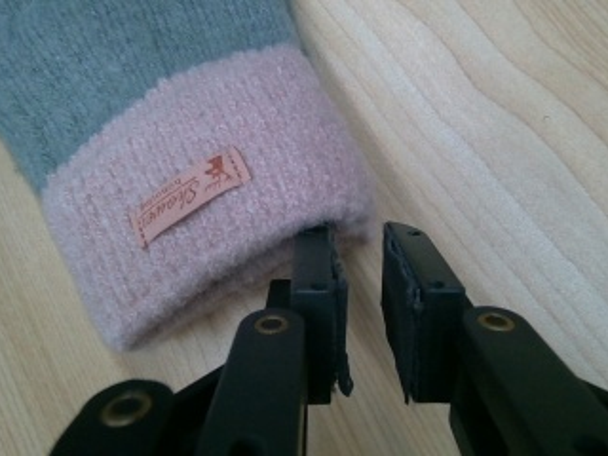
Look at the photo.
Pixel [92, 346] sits 5 in from the camera.
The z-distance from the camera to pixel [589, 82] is 5 in.
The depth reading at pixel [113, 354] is 5 in.
